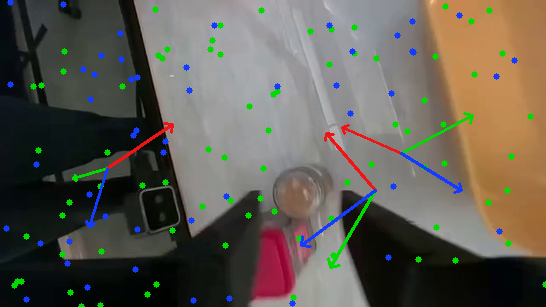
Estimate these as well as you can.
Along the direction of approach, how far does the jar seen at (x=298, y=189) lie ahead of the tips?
Approx. 8.6 centimetres.
